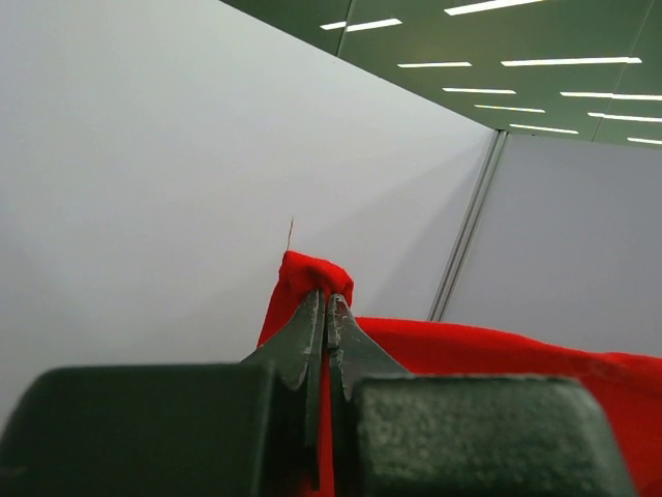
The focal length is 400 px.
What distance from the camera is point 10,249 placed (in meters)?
0.58

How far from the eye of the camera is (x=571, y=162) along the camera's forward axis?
0.91m

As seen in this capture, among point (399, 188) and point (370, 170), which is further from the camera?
point (399, 188)

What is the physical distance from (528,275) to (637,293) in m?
0.22

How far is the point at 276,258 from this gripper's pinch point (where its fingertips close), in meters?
0.68

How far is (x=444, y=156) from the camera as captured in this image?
97.6 cm

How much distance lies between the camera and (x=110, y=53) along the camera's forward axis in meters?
0.57

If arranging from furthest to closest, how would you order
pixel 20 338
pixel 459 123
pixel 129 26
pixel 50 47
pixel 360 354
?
pixel 459 123
pixel 20 338
pixel 129 26
pixel 50 47
pixel 360 354

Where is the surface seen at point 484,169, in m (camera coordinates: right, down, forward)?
(0.398, -0.217, 1.051)

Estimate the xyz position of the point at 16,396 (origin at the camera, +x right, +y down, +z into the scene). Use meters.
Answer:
(-0.517, 0.234, 0.651)

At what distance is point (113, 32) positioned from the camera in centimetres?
56.0

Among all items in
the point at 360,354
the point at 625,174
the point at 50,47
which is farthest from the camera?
the point at 625,174

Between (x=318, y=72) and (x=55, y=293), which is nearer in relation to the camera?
(x=55, y=293)

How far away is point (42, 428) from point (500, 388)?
37mm

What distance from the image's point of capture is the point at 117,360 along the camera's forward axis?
0.72 meters

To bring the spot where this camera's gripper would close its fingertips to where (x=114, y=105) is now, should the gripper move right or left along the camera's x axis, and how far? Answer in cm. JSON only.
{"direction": "left", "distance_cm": 32.0}

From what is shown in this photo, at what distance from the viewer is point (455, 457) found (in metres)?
0.03

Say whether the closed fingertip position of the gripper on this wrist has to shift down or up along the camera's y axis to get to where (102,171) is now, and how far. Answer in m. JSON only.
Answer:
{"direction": "up", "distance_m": 0.143}

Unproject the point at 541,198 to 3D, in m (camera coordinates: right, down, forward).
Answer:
(0.496, -0.128, 0.951)

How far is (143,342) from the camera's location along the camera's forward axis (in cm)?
73.1

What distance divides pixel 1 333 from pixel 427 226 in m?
0.88

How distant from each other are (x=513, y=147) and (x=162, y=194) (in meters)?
0.83

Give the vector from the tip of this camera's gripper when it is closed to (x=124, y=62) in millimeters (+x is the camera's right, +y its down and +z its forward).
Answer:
(-299, -294, 429)

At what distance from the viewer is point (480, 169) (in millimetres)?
1054

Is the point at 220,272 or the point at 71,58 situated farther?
the point at 220,272

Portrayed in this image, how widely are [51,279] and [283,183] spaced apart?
41.4 cm

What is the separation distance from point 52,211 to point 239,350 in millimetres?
428
